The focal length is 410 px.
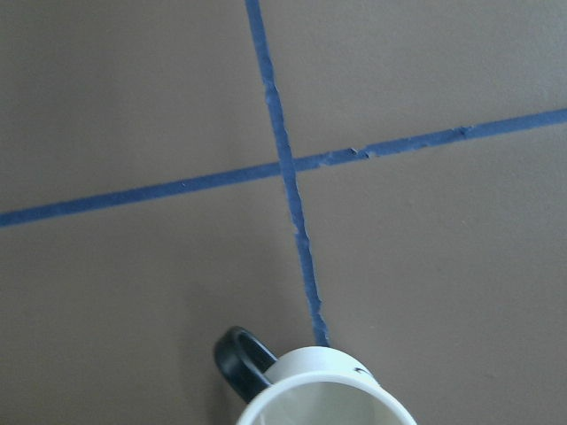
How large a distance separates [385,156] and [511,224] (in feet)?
0.32

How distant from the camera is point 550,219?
11.12 inches

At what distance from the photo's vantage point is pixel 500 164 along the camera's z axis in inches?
11.31

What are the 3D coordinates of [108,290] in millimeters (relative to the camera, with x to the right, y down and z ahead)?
(-122, 53, 287)

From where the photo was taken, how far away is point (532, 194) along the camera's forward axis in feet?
0.93

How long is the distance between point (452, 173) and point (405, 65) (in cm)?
8.5

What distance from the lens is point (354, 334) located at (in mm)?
279

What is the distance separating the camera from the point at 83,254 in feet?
0.95

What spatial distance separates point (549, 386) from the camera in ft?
0.89

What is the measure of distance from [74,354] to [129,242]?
0.09 meters

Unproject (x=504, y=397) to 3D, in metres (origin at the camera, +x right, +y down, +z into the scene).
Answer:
(0.147, 0.122, 0.272)

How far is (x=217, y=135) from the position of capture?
295mm

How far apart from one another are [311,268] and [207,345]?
8.8cm

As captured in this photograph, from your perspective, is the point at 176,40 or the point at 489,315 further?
the point at 176,40

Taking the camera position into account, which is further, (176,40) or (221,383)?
(176,40)

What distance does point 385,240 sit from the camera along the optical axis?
285 mm

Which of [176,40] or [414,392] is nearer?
[414,392]

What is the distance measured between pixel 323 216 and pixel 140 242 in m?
0.13

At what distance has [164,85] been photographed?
30.0cm

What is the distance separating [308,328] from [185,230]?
10.9 centimetres

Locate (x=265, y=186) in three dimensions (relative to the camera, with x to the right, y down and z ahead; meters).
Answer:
(-0.013, -0.020, 0.291)
